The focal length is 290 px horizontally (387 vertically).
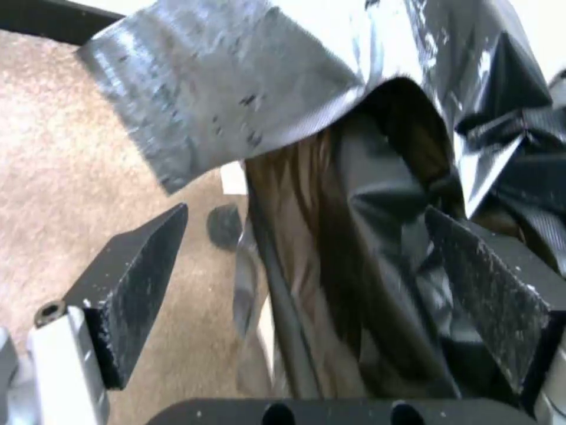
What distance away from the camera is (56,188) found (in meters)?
0.357

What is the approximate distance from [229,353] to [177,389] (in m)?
0.063

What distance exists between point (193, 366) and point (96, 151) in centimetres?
26.1

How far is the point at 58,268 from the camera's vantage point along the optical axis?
1.050ft

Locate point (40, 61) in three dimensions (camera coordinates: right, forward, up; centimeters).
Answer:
(-35.9, 42.3, 17.0)

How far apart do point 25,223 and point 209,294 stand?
0.718 ft

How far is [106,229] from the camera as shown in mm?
357

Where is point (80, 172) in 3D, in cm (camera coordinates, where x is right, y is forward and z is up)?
(-26.6, 37.6, 4.2)

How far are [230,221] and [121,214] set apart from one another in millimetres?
143

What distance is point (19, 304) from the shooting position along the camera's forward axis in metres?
0.295

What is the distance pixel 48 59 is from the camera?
43.0 cm

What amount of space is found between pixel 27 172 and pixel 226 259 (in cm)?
25.8

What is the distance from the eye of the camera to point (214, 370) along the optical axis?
332 millimetres

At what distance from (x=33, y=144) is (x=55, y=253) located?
0.127 metres

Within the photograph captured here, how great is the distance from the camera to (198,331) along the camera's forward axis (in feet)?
1.128

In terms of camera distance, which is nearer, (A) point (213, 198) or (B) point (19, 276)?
(B) point (19, 276)

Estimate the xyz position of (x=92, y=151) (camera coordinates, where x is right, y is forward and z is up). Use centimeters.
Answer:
(-26.2, 39.4, 6.5)

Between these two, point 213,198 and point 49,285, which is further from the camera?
point 213,198

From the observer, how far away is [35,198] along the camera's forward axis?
34.3 cm

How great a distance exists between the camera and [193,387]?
31.6cm
